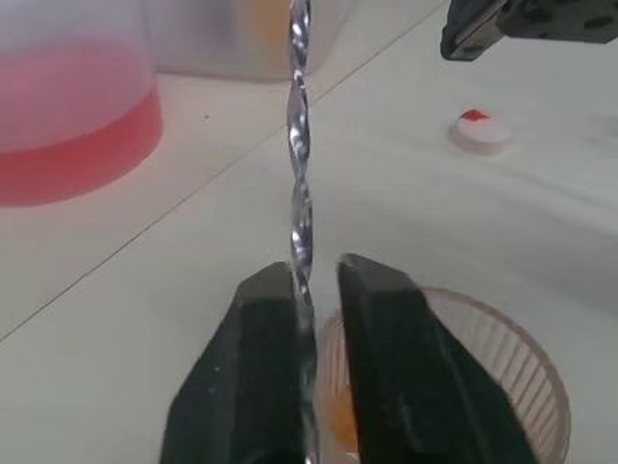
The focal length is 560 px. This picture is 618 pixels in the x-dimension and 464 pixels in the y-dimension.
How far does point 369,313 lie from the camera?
0.074 metres

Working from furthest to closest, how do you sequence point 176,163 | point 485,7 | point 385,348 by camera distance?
point 176,163 > point 485,7 > point 385,348

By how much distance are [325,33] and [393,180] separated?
15.7 centimetres

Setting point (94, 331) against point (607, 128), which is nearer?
point (94, 331)

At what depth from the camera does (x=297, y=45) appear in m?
0.126

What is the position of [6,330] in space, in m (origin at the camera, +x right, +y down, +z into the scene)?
(-0.160, 0.052, 0.284)

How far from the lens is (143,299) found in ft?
0.985

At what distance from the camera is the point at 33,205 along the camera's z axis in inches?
13.57

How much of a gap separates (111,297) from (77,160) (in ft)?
0.303

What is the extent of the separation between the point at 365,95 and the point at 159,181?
18.2 cm

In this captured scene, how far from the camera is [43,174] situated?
326 millimetres

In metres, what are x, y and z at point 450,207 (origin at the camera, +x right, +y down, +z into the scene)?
(0.085, -0.015, 0.348)

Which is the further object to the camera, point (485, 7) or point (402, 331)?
point (485, 7)

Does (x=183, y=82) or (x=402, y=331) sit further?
(x=183, y=82)

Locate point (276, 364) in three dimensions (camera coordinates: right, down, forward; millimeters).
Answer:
(-4, 16, 68)

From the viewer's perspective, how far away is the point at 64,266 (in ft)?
1.047

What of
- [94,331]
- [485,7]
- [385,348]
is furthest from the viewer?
[94,331]

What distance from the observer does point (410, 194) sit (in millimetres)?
358

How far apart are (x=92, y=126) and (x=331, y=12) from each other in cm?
21.8

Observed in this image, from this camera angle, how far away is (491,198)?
1.159 ft

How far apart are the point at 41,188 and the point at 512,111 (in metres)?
0.336

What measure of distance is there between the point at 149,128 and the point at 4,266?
12.8cm

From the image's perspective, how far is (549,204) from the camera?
1.145 ft
